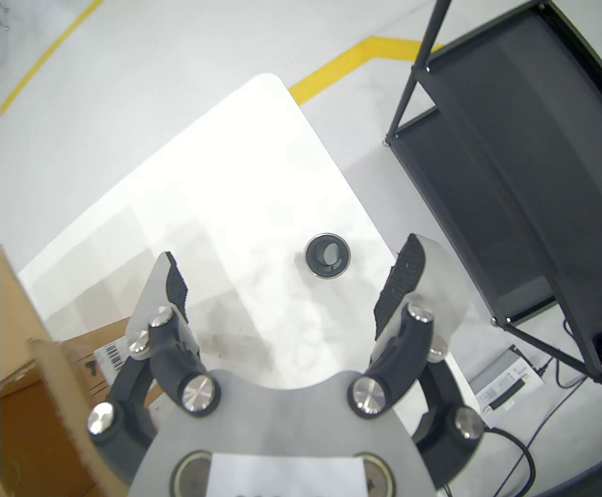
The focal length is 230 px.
Say the depth of point (424,99). In cm, please.

92.6 cm

Estimate the real-world distance between point (105,73) and point (259,365). In cm, please.

182.6 cm

how far away is point (287,54) from point (56,124)
In cm, please.

148.7 cm

